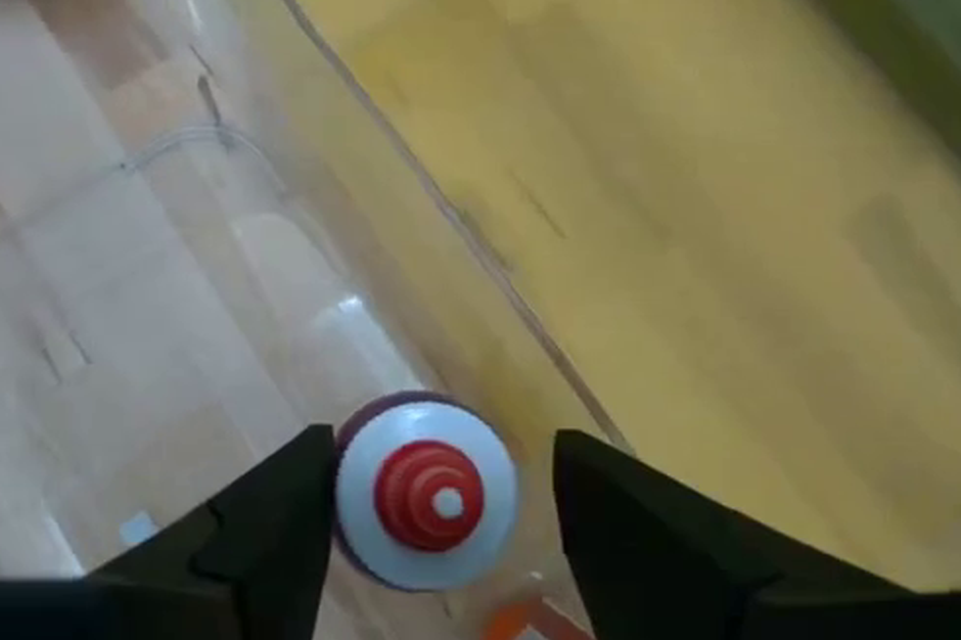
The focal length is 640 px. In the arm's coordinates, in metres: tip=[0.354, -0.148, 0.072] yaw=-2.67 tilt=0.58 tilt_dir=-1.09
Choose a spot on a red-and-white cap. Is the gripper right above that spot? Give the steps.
Red-and-white cap: pixel (425, 492)
Spot straight below the gripper: (448, 454)
Error right in the image ≈ -0.005 m
Error up in the image ≈ -0.007 m
Image right, in the arm's axes = (cos(yaw), sin(yaw)) = (cos(-2.67), sin(-2.67)) = (-0.891, -0.454)
Image up, in the arm's axes = (-sin(yaw), cos(yaw)) = (0.454, -0.891)
Move = error right × image right + error up × image up = -0.005 × (-0.891, -0.454) + (-0.007) × (0.454, -0.891) = (0.001, 0.009) m
Target = tip + move = (0.354, -0.148) + (0.001, 0.009) = (0.355, -0.139) m
Length of the move = √(0.001² + 0.009²) = 0.009 m
Lined up (within 0.02 m)? 0.009 < 0.02, so yes
